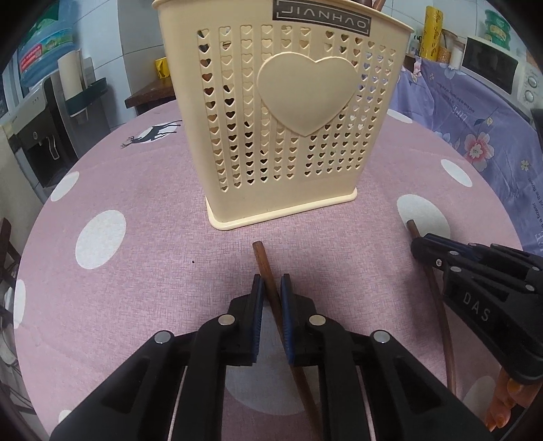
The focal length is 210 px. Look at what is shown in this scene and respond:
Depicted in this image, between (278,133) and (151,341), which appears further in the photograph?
(278,133)

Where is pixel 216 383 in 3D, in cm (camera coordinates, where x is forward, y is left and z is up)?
(4.7, 1.6, -4.6)

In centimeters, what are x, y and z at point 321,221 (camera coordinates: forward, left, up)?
(16.2, -3.9, 0.5)

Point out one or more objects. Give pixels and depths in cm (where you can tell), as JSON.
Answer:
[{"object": "cream heart-pierced utensil basket", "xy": [288, 118], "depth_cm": 9.9}, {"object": "dark wooden chopstick", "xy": [260, 252], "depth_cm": 14.2}, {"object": "water dispenser", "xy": [44, 136]}]

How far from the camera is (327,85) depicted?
87 millimetres

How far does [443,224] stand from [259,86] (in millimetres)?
211

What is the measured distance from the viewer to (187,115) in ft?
0.27

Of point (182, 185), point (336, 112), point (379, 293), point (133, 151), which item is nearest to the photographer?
point (336, 112)

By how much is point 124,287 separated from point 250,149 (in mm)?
132

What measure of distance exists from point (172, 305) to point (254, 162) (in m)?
0.10

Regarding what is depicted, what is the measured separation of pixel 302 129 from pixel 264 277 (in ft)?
0.30

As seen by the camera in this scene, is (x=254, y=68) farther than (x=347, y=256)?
No

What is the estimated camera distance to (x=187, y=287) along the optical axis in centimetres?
12.6

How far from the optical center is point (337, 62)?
76 mm

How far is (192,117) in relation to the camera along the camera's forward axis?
84 mm

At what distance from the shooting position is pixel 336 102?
97 mm

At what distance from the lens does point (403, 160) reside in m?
0.23

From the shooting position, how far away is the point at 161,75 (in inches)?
25.64
